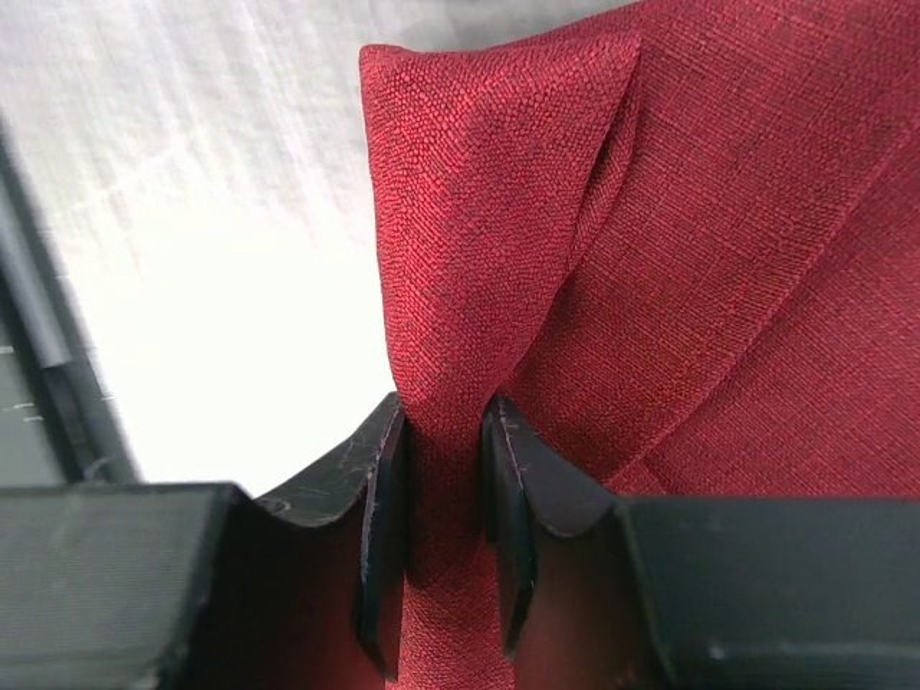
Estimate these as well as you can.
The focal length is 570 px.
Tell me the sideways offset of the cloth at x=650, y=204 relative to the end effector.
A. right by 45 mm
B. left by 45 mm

A

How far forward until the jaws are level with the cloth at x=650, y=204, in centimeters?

2.4 cm.

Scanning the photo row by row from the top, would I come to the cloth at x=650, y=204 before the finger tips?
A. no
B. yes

B

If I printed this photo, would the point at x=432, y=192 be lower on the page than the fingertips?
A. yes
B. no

B

